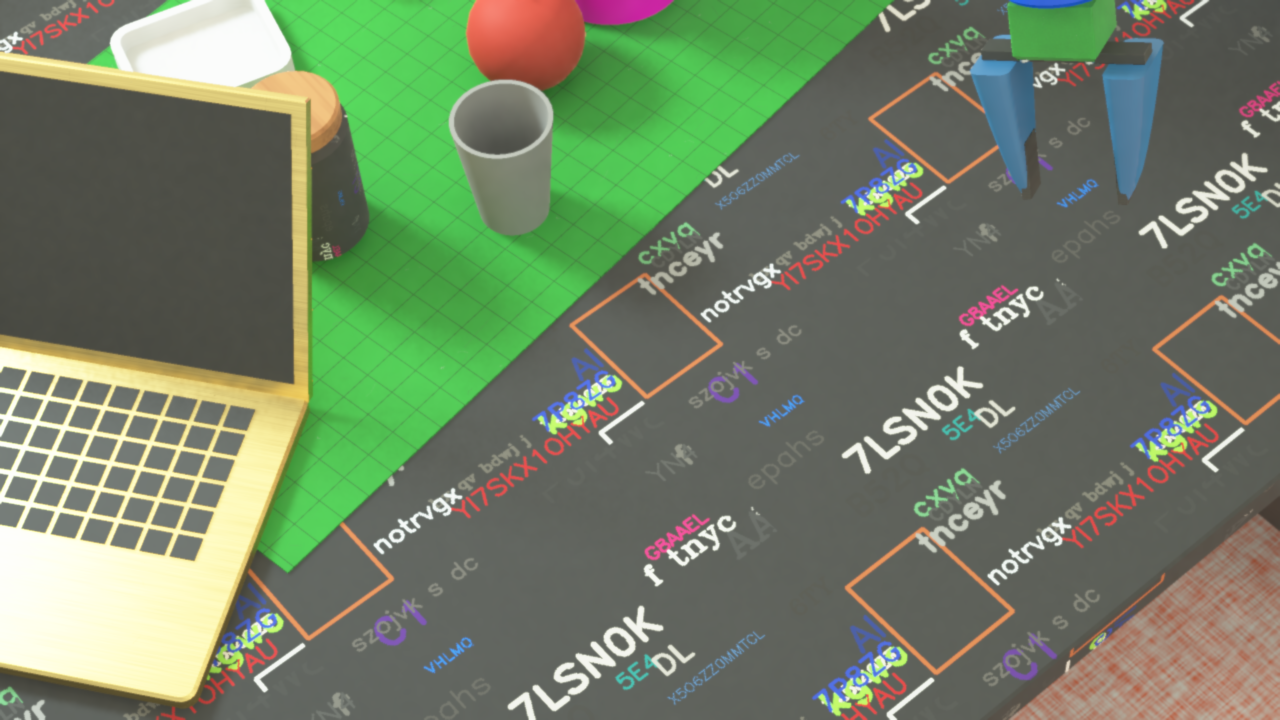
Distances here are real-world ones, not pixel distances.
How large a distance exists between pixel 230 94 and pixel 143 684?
1.130 ft

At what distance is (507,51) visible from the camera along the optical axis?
1607 millimetres

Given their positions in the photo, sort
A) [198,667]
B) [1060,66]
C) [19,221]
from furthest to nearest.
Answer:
1. [1060,66]
2. [19,221]
3. [198,667]

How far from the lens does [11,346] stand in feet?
5.047

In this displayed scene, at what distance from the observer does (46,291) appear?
1.512 metres

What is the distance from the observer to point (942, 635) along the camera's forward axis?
1397 millimetres

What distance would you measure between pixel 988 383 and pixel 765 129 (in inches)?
9.86

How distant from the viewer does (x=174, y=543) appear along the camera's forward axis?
1.446 meters

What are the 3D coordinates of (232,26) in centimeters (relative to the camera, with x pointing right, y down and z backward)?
(-28.6, -23.4, -170.7)

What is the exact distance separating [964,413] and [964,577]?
0.116 meters

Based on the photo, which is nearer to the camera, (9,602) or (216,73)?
(9,602)

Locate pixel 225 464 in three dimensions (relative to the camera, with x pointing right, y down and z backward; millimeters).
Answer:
(-251, 63, -1477)

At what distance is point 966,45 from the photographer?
166.4 centimetres

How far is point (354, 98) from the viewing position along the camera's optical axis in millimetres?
1665

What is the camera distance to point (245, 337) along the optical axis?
1.493 m

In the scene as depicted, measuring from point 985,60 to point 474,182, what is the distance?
40.8 cm

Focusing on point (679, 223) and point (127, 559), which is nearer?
point (127, 559)

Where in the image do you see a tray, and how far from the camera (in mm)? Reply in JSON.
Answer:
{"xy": [206, 43], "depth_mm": 1699}
